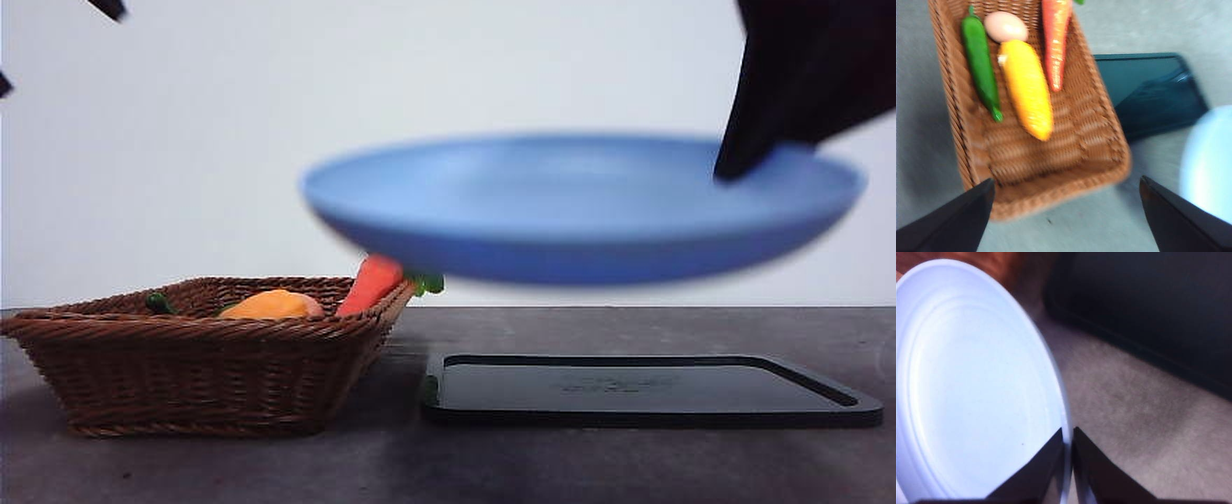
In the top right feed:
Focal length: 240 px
Aligning the TCP with the basket near x=1106, y=158 requires a shift to the right.
The left/right displacement of the carrot near x=1055, y=43 relative to the tool tip is 0.02 m left.
To be in line with the corn near x=1026, y=89, the fingertips should slide 0.05 m left.
Only counting the approach direction, the pepper near x=979, y=63 is forward of the fingertip plane by 0.21 m.
The lateral and vertical move bringing the gripper in line with the pepper near x=979, y=63 is 0.11 m left and 0.04 m up.
Moving straight along its axis, the tool tip reaches the level of the corn near x=1026, y=89 after 0.19 m.
